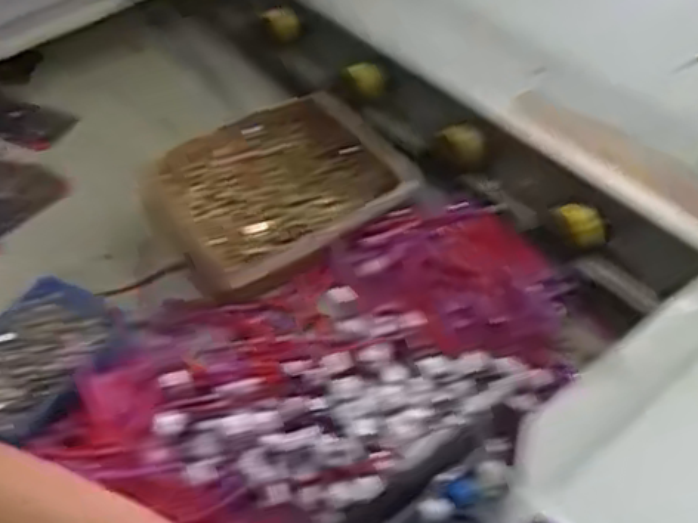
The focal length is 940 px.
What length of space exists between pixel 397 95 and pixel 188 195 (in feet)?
0.827

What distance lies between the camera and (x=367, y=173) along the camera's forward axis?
0.963 m

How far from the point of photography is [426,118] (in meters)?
0.985

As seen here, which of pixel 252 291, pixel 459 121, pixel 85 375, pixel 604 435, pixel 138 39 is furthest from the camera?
pixel 138 39

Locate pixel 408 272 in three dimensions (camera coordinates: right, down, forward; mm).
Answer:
(56, 10, 875)

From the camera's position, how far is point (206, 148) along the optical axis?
965mm

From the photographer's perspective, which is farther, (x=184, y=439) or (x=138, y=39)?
(x=138, y=39)

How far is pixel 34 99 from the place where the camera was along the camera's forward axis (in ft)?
3.687

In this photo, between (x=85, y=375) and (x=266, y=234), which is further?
(x=266, y=234)

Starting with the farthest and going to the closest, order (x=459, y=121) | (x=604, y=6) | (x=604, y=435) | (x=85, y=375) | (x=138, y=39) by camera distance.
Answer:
1. (x=604, y=6)
2. (x=138, y=39)
3. (x=459, y=121)
4. (x=85, y=375)
5. (x=604, y=435)

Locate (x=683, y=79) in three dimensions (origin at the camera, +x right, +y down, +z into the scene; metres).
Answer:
(0.302, -0.165, 0.844)

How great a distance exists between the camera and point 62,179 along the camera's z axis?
1034 millimetres

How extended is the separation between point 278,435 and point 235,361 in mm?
99

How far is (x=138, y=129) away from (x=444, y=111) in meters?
0.399

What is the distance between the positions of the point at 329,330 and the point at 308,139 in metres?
0.262

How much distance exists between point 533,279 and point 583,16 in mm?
720

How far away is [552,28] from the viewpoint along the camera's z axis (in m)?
1.421

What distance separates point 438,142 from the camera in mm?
950

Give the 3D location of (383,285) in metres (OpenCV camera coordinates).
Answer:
(0.032, 0.023, 0.877)

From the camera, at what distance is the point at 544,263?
2.788 feet

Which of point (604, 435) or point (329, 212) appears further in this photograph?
point (329, 212)

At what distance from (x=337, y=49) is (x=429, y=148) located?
256mm

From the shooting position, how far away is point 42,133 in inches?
42.05
